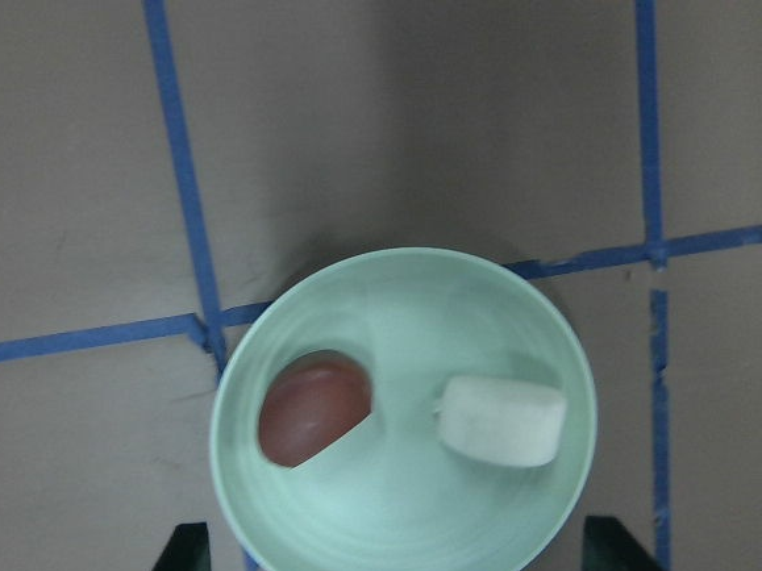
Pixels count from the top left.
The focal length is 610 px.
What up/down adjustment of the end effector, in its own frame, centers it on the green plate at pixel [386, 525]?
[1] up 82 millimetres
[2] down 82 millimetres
[2]
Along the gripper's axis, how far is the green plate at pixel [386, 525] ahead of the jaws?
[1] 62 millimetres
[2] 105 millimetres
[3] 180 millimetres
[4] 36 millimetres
[3]
